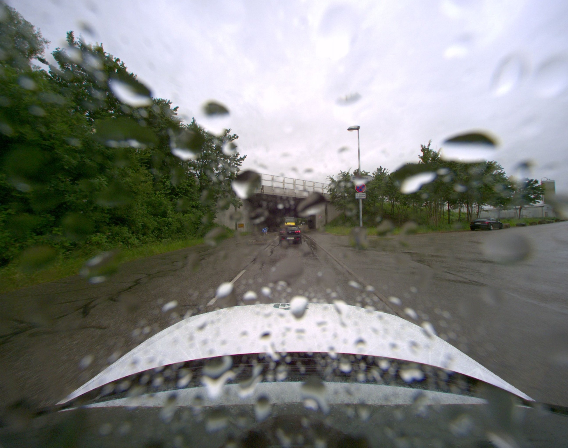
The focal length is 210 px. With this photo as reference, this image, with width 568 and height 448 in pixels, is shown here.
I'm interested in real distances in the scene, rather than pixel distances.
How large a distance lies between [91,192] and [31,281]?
12.3 feet

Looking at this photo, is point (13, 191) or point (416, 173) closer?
point (13, 191)

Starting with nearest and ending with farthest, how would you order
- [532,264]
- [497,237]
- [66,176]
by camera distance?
[532,264] → [66,176] → [497,237]

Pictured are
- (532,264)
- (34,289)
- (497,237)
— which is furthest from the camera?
(497,237)

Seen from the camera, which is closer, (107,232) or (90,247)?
(90,247)

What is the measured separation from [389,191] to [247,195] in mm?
24540

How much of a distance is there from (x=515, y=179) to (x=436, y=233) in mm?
38620

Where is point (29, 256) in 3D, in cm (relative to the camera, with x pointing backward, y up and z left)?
(-693, -110, 842)

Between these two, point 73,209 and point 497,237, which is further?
point 497,237

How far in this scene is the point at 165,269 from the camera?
756 cm

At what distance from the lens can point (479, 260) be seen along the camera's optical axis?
7.73m

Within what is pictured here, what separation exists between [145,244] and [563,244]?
21551 mm

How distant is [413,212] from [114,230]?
63.0 meters

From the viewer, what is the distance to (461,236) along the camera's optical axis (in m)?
16.8

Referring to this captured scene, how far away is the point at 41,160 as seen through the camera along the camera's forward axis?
26.8 feet

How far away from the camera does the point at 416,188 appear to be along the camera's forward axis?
2511 centimetres

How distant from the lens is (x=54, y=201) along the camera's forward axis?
7.97m

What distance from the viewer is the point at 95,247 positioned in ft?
28.4

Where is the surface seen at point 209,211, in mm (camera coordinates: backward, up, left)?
(-22157, 1157, 8167)

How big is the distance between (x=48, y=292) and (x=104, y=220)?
4.47 metres

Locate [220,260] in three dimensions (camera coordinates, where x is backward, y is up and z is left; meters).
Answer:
(-9.27, -1.61, 2.95)

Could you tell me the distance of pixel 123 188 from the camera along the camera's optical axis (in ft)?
31.5

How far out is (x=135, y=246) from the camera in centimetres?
1199
